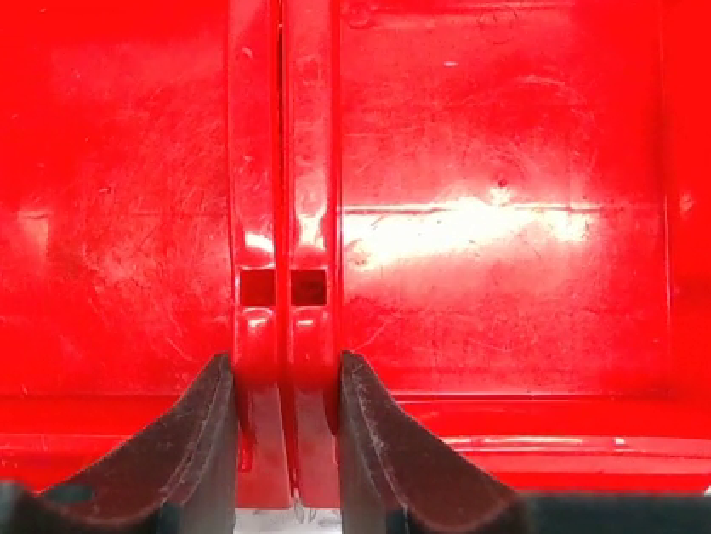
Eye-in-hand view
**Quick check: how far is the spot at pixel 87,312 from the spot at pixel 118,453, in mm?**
I'd say 126 mm.

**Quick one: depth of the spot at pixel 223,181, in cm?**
Estimated at 20.8 cm.

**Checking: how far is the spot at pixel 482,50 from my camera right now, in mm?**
Approximately 214 mm.

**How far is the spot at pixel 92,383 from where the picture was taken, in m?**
Estimated at 0.200 m.

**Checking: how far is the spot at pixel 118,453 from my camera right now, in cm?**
8.7 cm from the camera.

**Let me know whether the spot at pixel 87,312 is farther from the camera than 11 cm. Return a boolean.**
True

